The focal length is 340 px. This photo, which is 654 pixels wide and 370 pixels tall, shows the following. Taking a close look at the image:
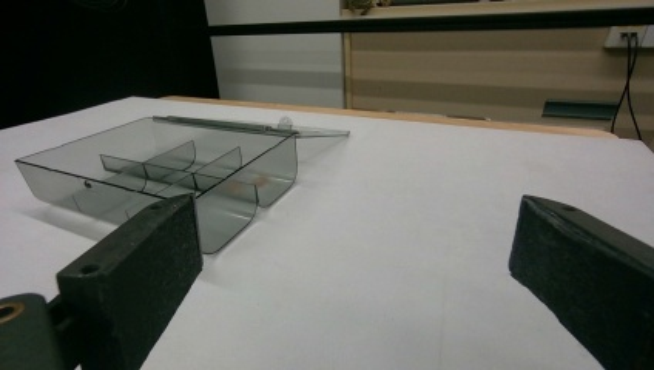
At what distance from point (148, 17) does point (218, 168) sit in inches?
49.08

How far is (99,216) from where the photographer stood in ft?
0.803

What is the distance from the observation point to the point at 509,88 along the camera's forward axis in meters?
1.181

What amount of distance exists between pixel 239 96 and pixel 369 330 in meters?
1.690

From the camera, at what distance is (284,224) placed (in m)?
0.239

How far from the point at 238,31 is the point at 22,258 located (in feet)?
3.875

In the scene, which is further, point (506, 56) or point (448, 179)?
point (506, 56)

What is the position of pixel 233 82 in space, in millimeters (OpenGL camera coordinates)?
(-466, 514, -1682)

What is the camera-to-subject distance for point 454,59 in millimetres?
1221

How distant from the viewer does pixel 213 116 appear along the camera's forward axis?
494 millimetres

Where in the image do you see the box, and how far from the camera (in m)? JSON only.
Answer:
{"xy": [155, 174], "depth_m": 0.292}

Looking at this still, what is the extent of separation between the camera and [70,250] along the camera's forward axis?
22.4 centimetres

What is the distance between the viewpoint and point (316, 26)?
3.523ft

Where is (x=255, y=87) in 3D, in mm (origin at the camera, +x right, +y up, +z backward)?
(-347, 476, -1634)

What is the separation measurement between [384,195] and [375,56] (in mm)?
1210

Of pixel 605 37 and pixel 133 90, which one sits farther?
pixel 133 90

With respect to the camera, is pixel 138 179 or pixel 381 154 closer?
pixel 138 179

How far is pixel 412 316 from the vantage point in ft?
0.535
